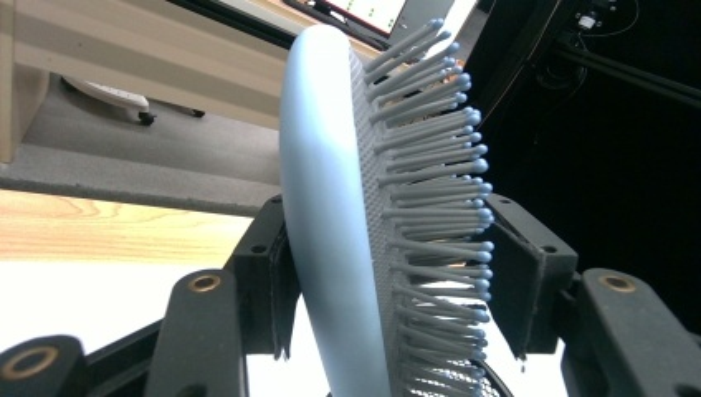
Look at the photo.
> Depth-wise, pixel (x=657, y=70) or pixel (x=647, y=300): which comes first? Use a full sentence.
Of pixel (x=657, y=70) and pixel (x=647, y=300), nearest the camera position is pixel (x=647, y=300).
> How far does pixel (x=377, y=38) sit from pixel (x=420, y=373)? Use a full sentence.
The direct distance between pixel (x=420, y=373) and pixel (x=377, y=38) works out to 1.683 meters.
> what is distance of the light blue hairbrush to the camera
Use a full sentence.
The light blue hairbrush has a depth from the camera of 0.071 meters.
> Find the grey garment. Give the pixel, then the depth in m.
I don't see a grey garment.
